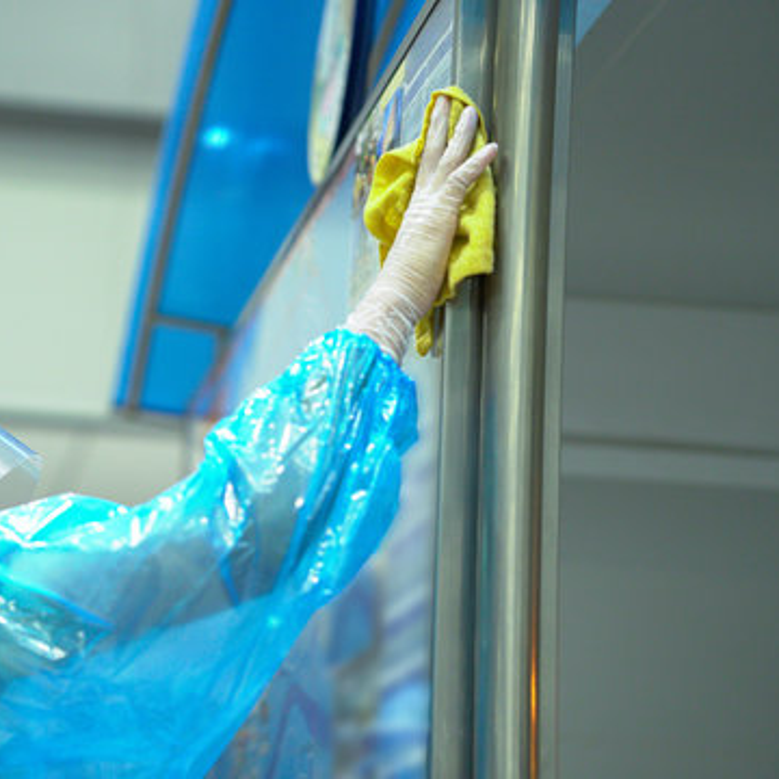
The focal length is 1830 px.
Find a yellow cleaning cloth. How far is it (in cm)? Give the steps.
Pixel: (470, 213)
Edges: (429, 349), (431, 96)
Span in pixels = √((431 - 429)² + (349 - 96)²) = 253 px
Actual span ≈ 21.7 cm
Depth = focal length · actual span / span in pixels = 1830 · 21.7 / 253 = 157.0 cm
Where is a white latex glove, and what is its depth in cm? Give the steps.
Pixel: (423, 234)
Edges: (381, 347), (470, 109)
Span in pixels = √((470 - 381)² + (347 - 109)²) = 254 px
Actual span ≈ 21.1 cm
Depth = focal length · actual span / span in pixels = 1830 · 21.1 / 254 = 152.0 cm
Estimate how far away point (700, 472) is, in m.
1.627
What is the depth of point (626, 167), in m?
1.638
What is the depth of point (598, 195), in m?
1.649
